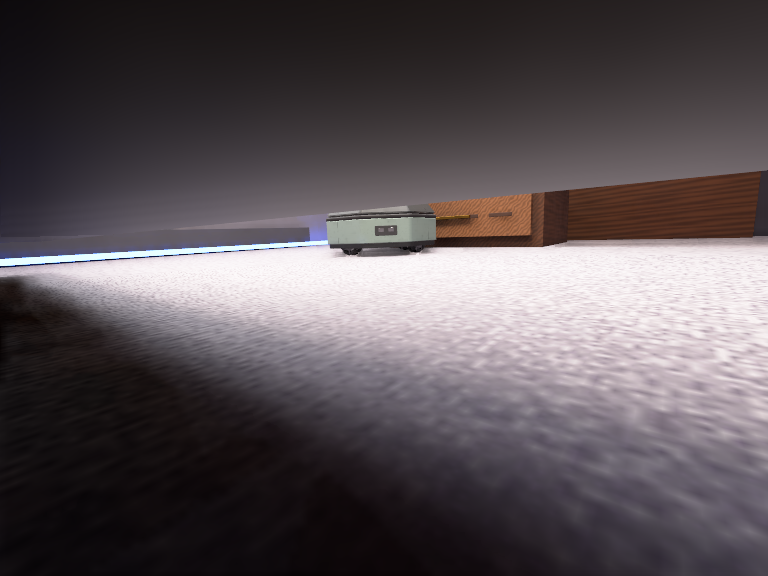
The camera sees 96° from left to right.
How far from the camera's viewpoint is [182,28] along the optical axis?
0.100 ft

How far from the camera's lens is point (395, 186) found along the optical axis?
5.57 inches

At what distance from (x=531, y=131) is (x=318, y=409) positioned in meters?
0.183

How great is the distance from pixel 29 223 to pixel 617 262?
109.6 centimetres

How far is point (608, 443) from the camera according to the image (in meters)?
0.161

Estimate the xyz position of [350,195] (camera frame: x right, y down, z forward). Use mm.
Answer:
(-16, -45, 168)

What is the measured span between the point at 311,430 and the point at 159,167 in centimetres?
14.3

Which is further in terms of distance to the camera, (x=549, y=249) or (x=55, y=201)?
(x=549, y=249)

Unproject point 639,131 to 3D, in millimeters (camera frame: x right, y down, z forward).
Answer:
(53, -32, 71)

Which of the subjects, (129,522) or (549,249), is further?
(549,249)

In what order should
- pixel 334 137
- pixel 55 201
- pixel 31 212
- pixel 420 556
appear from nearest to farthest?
pixel 334 137 < pixel 420 556 < pixel 55 201 < pixel 31 212

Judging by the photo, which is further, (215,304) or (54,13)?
(215,304)

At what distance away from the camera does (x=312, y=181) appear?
0.120 meters

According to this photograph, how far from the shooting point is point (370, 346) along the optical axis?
312mm

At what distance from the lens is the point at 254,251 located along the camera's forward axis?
2.589m

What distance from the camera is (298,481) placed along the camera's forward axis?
0.144m

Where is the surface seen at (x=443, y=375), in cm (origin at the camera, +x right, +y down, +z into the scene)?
(4.2, 6.2, 24.3)

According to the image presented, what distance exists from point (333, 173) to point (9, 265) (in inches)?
100.54

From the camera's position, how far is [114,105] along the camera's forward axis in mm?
47

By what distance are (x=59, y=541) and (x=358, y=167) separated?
0.535ft

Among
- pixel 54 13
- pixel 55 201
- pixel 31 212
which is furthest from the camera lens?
pixel 31 212

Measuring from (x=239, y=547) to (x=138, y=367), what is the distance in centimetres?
22.9

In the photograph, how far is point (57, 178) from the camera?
96 mm
